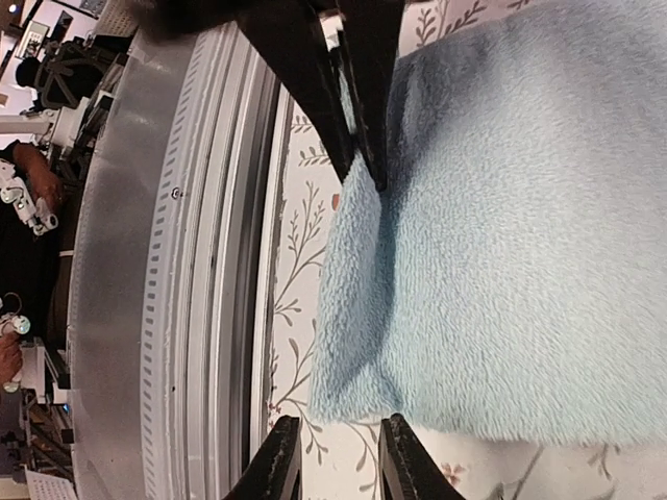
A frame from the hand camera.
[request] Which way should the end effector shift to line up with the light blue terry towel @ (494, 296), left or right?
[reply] Hmm, right.
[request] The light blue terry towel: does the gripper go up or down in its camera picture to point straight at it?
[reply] Go up to aim at the light blue terry towel.
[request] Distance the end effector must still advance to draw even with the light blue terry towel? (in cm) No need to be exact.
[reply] Roughly 3 cm ahead of the tips.
